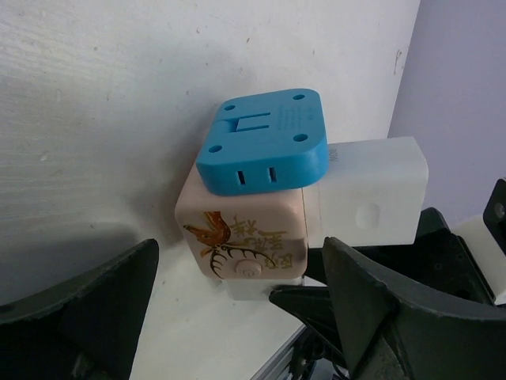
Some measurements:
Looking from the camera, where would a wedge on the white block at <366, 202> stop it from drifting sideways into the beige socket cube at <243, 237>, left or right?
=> Left.
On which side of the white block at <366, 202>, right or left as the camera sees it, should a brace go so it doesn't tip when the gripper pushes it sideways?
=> Right.
